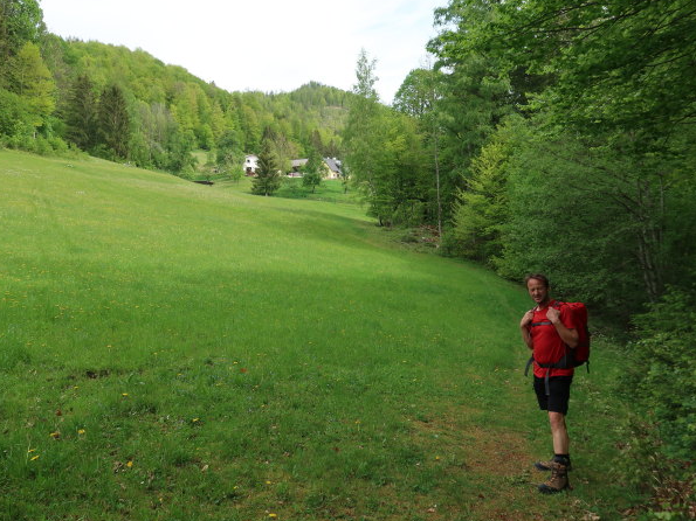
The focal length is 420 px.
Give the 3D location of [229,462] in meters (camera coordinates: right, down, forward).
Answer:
(-1.58, 2.69, 5.69)

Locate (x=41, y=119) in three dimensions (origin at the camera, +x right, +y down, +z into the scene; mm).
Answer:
(-39714, -18285, 54308)

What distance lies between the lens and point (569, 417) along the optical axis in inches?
348

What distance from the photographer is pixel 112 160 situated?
71083 mm

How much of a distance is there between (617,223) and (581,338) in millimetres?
15526

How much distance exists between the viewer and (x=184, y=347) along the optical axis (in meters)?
9.48

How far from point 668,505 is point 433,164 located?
3843 centimetres

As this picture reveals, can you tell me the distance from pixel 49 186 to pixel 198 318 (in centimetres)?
2699

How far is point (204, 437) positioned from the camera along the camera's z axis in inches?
240

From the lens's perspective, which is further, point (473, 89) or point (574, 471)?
point (473, 89)

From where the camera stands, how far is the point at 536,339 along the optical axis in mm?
6034

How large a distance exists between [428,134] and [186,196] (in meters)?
23.6

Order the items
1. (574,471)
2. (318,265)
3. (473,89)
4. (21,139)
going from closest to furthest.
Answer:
(574,471), (318,265), (473,89), (21,139)

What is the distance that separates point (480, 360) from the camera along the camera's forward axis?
12.5 m

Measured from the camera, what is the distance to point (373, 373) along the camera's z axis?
9933 millimetres

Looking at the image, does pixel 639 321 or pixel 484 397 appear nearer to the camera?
pixel 484 397

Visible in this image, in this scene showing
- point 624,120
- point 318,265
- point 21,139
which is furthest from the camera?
point 21,139

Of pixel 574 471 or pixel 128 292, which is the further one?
pixel 128 292

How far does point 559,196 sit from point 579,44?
42.5ft

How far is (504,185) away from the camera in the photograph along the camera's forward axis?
30395mm

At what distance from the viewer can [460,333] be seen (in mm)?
15034

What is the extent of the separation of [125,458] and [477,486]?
4.69m

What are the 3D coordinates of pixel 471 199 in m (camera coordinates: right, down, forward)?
(9.17, -4.55, 31.27)
